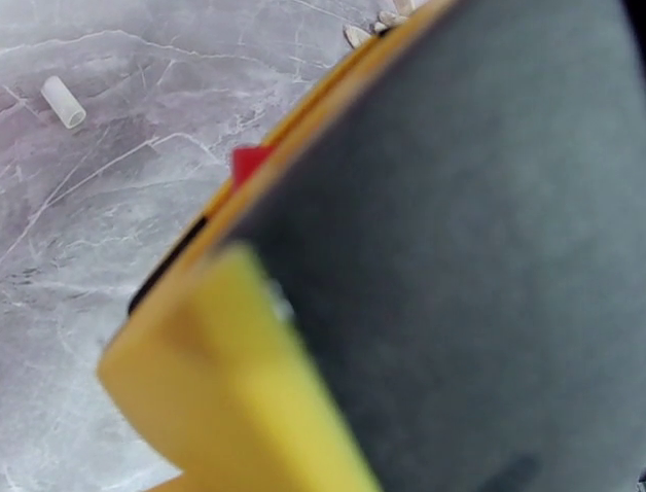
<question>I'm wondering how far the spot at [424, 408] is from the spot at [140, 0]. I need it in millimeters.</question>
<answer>~366 mm</answer>
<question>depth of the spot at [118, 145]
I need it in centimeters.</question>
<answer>~23.9 cm</answer>
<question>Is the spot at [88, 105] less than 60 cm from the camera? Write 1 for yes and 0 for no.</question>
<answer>1</answer>
